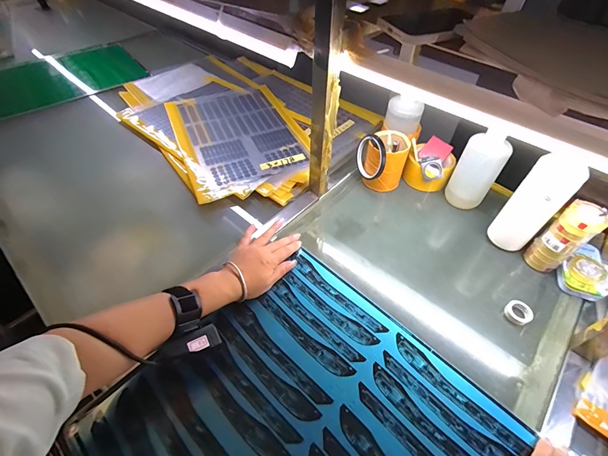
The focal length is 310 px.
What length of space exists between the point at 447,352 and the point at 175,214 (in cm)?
55.7

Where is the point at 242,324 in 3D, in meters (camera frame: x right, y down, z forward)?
(-0.096, 0.149, 0.480)

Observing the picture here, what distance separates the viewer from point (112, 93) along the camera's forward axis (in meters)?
0.872

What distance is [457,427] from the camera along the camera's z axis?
1.298ft

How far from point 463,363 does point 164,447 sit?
1.357ft

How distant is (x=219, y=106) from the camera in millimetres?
830

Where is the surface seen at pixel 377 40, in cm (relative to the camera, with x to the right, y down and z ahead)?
(11.6, -29.9, 48.3)

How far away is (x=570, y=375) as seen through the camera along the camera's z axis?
1.444 ft

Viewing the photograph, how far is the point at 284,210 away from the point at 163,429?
15.27 inches

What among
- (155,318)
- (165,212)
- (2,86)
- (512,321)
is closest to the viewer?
(155,318)

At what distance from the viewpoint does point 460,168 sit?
599 mm

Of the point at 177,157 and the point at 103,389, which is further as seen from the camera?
the point at 177,157

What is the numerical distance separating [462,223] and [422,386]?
0.346m

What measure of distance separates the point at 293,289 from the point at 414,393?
8.91 inches

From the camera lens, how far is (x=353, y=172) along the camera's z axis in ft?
2.294

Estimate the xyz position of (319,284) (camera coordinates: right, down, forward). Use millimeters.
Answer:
(25, 95, 521)

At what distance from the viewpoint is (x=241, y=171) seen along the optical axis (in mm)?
666

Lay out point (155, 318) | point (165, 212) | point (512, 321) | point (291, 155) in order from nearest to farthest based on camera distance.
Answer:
point (155, 318) → point (512, 321) → point (165, 212) → point (291, 155)

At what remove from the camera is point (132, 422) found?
1.286ft

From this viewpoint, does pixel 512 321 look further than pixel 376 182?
No

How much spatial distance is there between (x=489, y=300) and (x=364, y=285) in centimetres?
21.1

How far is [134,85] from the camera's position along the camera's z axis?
2.857 ft

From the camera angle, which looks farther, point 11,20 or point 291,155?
point 11,20
